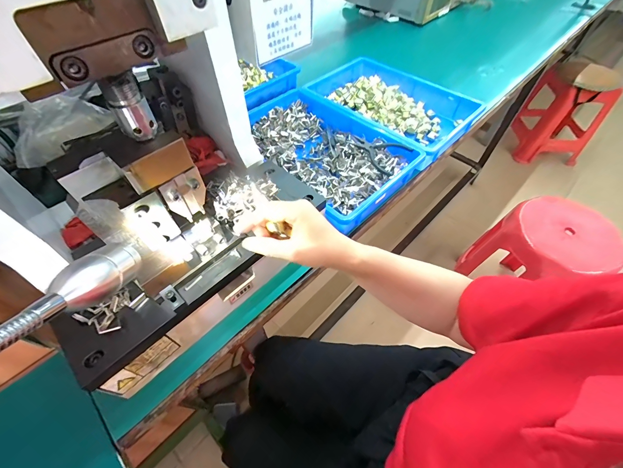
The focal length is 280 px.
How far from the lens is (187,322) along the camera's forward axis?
1.185ft

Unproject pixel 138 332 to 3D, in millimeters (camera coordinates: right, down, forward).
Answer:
(-196, 111, 323)

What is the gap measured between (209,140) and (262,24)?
21.0cm

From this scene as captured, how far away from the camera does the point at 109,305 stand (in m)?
0.34

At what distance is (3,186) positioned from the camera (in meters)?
0.36

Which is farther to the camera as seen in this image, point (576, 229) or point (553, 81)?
point (553, 81)

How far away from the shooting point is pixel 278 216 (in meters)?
0.32

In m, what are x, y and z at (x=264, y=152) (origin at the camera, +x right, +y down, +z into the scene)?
(-0.099, -0.172, 0.600)

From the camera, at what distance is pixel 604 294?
0.675 ft

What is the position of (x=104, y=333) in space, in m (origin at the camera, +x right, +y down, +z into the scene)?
(-0.221, 0.106, 0.303)

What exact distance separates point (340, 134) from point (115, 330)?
53.7cm

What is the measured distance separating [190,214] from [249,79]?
1.938 ft

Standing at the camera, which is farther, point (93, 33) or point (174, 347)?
point (174, 347)

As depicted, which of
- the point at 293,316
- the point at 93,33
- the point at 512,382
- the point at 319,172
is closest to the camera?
the point at 93,33

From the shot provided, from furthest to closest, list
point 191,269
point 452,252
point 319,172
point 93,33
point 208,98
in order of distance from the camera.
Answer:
1. point 452,252
2. point 319,172
3. point 208,98
4. point 191,269
5. point 93,33

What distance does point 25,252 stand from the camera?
13.15 inches

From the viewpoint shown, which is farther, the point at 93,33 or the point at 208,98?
the point at 208,98

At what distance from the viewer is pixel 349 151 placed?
59.5 cm

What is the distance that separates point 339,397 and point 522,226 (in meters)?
0.71

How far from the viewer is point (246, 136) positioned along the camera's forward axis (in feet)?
1.55

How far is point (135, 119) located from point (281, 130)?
42.7cm

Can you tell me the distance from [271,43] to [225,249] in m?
0.29

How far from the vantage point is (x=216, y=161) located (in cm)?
49.0
